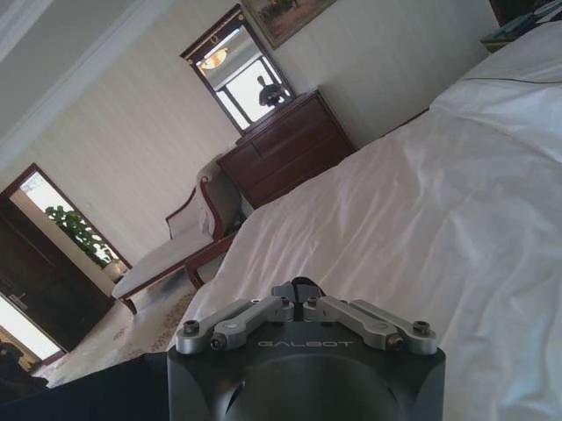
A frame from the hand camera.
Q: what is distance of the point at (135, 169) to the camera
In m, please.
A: Somewhere near 3.97 m.
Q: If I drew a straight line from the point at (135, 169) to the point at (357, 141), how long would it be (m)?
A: They're about 2.51 m apart.
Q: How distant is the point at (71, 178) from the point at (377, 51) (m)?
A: 3.71 m
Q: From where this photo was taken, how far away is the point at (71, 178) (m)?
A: Around 4.13 m.
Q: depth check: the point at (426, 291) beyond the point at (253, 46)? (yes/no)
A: No.
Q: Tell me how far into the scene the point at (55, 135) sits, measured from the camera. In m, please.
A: Around 3.92 m.
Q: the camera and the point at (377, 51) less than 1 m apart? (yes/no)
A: No.
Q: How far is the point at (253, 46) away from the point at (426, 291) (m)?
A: Roughly 3.17 m in a straight line.
